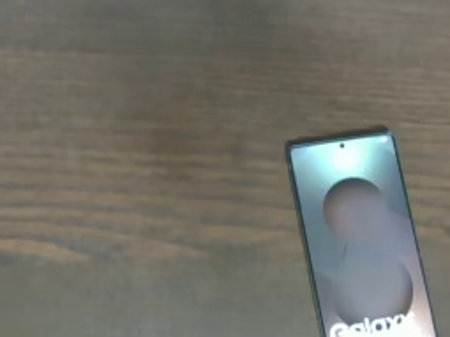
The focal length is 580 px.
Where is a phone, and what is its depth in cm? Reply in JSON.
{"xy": [348, 182], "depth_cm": 39.1}
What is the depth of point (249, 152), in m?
0.392
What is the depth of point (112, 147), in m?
0.376
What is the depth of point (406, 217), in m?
0.394
